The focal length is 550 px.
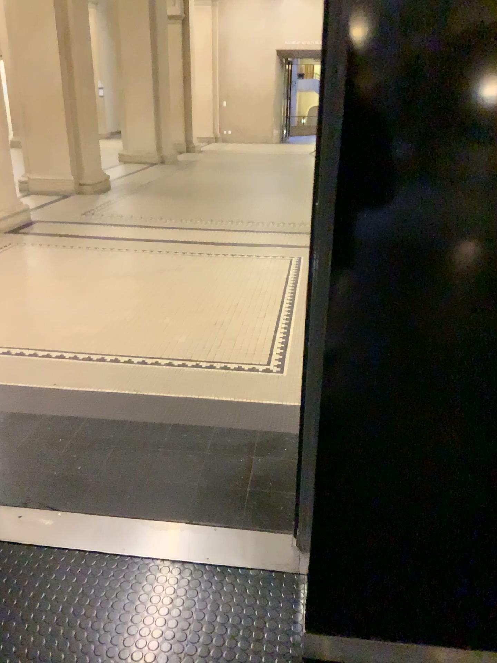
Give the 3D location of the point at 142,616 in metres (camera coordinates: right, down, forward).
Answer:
(-0.30, 0.85, 1.60)

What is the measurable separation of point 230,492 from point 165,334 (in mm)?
1581

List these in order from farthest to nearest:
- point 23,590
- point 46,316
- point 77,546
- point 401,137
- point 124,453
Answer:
1. point 46,316
2. point 124,453
3. point 77,546
4. point 23,590
5. point 401,137

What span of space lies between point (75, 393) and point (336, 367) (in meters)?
1.93

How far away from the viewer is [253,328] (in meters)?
3.56

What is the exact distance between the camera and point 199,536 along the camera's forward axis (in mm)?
1863

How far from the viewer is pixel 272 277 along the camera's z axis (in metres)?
4.57

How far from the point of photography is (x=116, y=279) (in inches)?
177

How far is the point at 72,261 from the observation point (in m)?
4.96

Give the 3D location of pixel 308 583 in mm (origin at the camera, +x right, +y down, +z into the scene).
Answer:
(164, 699, 1490)

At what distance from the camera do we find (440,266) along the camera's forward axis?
3.46 feet

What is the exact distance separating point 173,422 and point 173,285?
2.01 m

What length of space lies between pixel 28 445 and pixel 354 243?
183 cm

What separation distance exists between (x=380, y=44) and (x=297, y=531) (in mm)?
1455

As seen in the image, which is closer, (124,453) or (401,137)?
(401,137)

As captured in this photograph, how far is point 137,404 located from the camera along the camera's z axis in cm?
267

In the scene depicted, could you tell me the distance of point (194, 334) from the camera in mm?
3479

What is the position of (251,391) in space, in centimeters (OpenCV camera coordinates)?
(2, 34, 281)

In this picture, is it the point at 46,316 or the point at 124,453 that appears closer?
the point at 124,453

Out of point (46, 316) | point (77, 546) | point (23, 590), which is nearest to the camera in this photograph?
point (23, 590)

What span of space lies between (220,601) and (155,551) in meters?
0.29

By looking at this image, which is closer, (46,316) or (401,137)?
(401,137)

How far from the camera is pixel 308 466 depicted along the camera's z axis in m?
1.58
